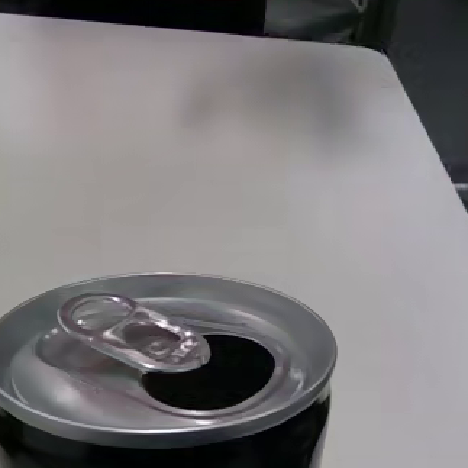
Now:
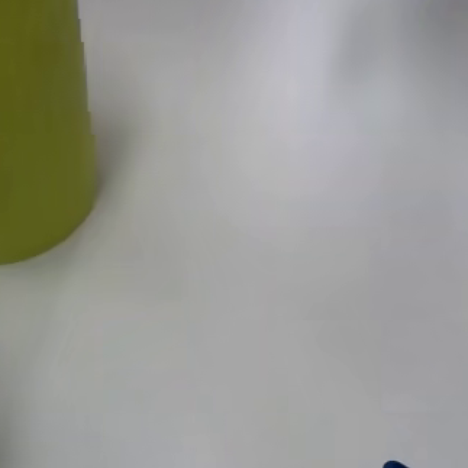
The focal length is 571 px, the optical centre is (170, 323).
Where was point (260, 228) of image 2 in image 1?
[104, 229]
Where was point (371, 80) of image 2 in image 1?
[222, 129]
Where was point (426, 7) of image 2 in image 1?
[271, 88]
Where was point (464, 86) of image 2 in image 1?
[307, 136]
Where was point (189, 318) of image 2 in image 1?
[12, 303]
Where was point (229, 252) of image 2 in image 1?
[68, 247]
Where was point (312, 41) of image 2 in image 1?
[167, 102]
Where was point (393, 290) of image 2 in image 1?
[244, 280]
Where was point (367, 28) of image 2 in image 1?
[218, 97]
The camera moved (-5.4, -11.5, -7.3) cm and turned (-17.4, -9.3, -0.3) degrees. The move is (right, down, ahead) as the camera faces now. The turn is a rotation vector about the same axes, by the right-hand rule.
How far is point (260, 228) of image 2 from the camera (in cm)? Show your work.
Same point in image 1: (104, 229)
Lens distortion: small
With the camera's turn undone = (104, 229) rotated by (17.4, 9.3, 0.3) degrees = (197, 36)
Shift in y = 36 - 228 = -192 px
Pixels from centre = 36 - 323 = -287 px
Depth = (focal length * move down - pixels from centre * move ahead) / shift = (571 * (-11.5) - (-287) * (-7.3)) / (-192) = (-6566.5 - 2095.1) / (-192) = -8661.6 / (-192) = 45.1 cm
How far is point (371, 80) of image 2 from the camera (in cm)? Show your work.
Same point in image 1: (222, 129)
Lens distortion: small
With the camera's turn undone = (222, 129) rotated by (17.4, 9.3, 0.3) degrees = (338, -105)
Shift in y = -105 - 80 = -185 px
Pixels from centre = -105 - 323 = -428 px
Depth = (focal length * move down - pixels from centre * move ahead) / shift = (571 * (-11.5) - (-428) * (-7.3)) / (-185) = (-6566.5 - 3124.4) / (-185) = -9690.9 / (-185) = 52.4 cm
